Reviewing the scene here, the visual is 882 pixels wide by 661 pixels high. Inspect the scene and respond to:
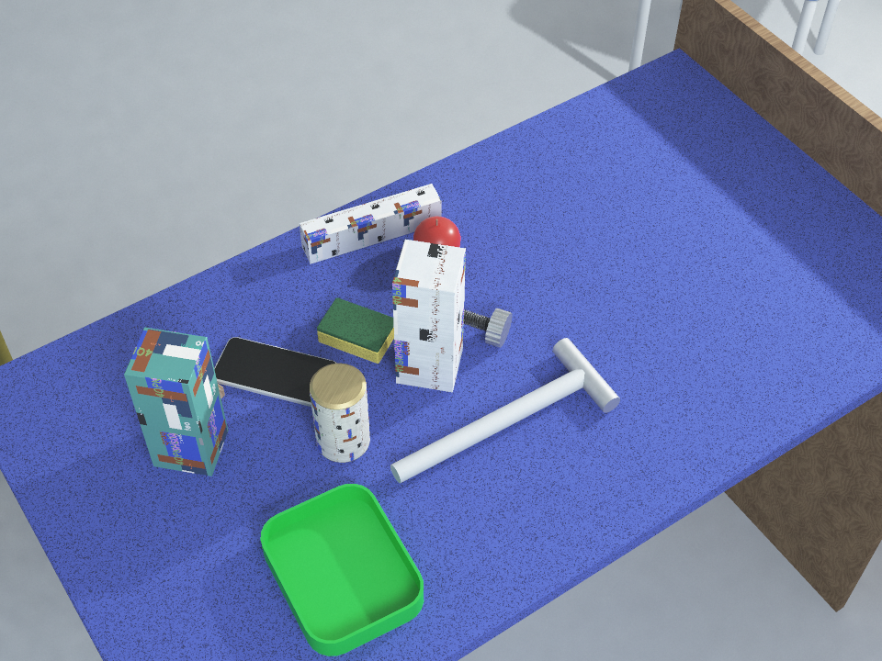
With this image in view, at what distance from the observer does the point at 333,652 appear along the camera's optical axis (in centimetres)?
140.2

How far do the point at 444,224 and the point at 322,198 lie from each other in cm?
138.0

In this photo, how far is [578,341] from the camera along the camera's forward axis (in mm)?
1681

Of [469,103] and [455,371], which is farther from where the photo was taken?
[469,103]

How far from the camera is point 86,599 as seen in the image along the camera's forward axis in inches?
57.10

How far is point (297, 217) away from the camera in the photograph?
3.03 m

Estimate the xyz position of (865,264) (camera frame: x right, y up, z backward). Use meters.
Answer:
(0.583, 0.090, -1.766)

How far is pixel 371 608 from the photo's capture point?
144.2 centimetres

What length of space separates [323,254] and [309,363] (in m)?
0.18

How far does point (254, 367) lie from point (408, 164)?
157.3 centimetres

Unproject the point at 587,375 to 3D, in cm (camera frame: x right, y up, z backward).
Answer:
(18.4, -5.6, -161.6)

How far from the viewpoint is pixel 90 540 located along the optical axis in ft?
4.91

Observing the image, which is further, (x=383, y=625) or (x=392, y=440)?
(x=392, y=440)

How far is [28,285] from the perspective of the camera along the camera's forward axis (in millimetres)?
2896

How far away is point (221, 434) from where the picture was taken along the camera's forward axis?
1.57 metres

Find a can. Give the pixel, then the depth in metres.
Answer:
(340, 412), 1.476 metres

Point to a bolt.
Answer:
(491, 325)

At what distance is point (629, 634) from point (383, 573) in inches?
41.07
